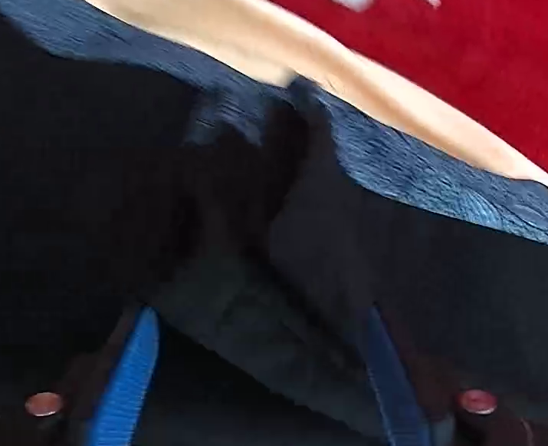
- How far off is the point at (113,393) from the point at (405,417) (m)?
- Roughly 0.056 metres in a straight line.
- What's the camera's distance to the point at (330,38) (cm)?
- Somewhere near 28.2 centimetres.
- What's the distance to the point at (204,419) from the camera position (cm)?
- I'd say 16.2 centimetres.
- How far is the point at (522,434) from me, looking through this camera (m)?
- Depth: 0.069 metres.
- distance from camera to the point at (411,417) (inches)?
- Roughly 3.2 inches from the viewpoint.
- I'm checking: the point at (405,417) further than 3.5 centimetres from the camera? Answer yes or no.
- Yes.
